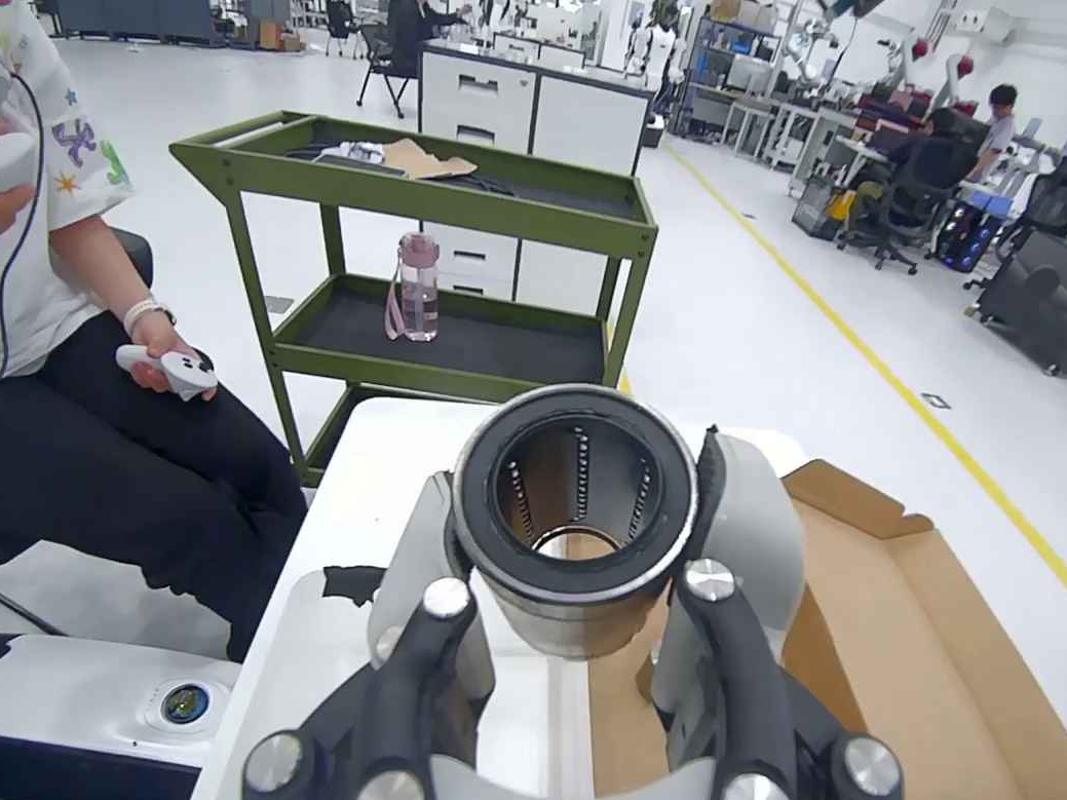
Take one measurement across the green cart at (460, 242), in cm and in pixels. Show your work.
Actual span ≈ 73.1 cm
Opposite edges: (251, 311), (638, 185)
Apparent span = sqrt((638 - 251)^2 + (311 - 185)^2) = 407 px
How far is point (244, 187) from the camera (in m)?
0.666
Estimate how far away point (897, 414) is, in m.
1.955
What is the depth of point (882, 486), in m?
1.604
